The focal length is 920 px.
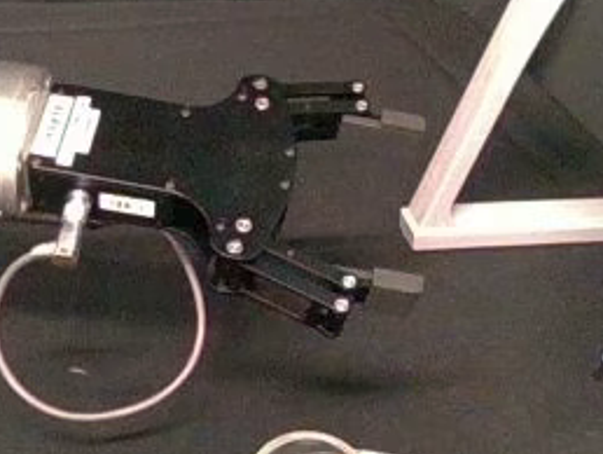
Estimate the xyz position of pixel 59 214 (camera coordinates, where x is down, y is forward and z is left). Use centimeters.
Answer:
(-0.5, 34.5, 9.2)

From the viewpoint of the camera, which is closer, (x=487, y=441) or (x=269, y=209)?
(x=269, y=209)

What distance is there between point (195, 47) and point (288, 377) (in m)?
0.348

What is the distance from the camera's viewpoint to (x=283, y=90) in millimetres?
376

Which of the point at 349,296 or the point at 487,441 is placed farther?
the point at 487,441

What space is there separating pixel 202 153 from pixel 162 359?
0.116 m

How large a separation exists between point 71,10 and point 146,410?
43.4cm

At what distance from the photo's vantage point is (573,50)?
84.4 cm

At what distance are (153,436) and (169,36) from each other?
404 mm

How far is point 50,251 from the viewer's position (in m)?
0.325

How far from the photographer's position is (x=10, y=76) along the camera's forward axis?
0.330 meters

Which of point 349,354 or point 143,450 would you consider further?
point 349,354

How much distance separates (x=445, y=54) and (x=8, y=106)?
0.466m

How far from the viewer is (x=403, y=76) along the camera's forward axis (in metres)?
0.688

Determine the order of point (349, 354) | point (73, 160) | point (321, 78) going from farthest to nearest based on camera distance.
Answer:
point (321, 78) > point (349, 354) > point (73, 160)

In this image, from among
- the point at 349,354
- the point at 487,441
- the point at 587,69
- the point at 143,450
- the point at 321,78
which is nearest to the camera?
the point at 143,450

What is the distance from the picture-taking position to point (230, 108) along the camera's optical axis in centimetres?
35.9

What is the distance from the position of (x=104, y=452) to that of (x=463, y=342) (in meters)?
0.184

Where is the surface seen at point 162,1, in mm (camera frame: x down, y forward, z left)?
(-188, 760, 116)

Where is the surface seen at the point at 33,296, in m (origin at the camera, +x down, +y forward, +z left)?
(0.033, 0.437, 0.130)

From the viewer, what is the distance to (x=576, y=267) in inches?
20.21

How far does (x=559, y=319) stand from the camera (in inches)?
18.77

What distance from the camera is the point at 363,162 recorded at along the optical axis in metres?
0.575
